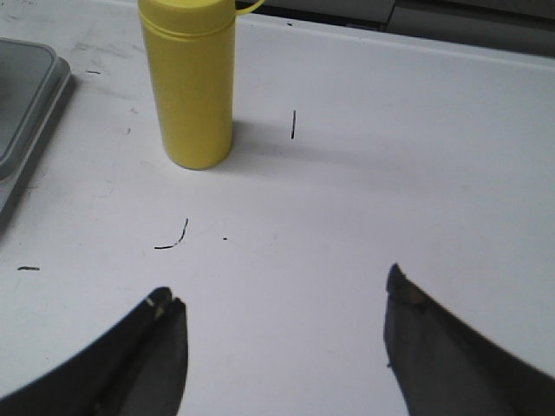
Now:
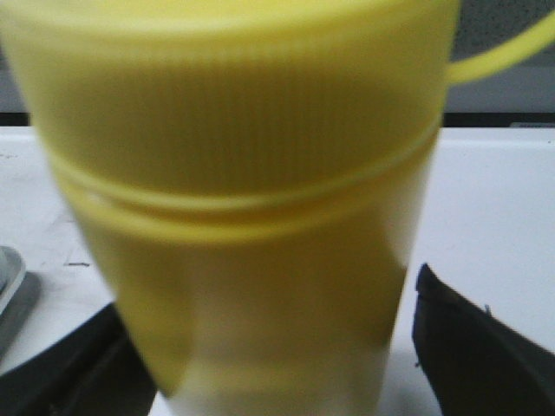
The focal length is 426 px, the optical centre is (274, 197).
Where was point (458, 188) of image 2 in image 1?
[303, 58]
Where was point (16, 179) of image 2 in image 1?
[41, 19]
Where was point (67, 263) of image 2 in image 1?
[87, 71]
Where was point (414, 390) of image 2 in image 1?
[253, 138]
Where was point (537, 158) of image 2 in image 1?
[351, 46]
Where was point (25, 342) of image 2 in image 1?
[74, 105]
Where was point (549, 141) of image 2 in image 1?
[362, 37]
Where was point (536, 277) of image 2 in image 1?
[321, 103]
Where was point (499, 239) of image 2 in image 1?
[312, 85]
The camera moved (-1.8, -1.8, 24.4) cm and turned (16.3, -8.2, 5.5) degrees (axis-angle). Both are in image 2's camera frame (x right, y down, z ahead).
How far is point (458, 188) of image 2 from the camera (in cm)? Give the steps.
Match in image 1: (303, 58)
Lens distortion: small
Without the rotation = (303, 58) rotated by (-16.3, 8.2, -5.5) degrees = (355, 178)
Disparity in x = 355 - 458 = -103 px
Pixels from centre = 355 - 274 = 81 px
Depth = (focal length · move right - pixels from centre · move ahead) / disparity = (426 · (-1.8) - 81 · 24.4) / (-103) = (-766.8 - 1976.4) / (-103) = -2743.2 / (-103) = 26.6 cm
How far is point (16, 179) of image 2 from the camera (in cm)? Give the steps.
Match in image 1: (41, 19)
Lens distortion: small
Without the rotation = (41, 19) rotated by (-16.3, 8.2, -5.5) degrees = (118, 173)
Disparity in x = 118 - 16 = 102 px
Pixels from centre = 118 - 274 = -156 px
Depth = (focal length · move right - pixels from centre · move ahead) / disparity = (426 · (-1.8) - (-156) · 24.4) / 102 = (-766.8 - (-3806.4)) / 102 = 3039.6 / 102 = 29.8 cm
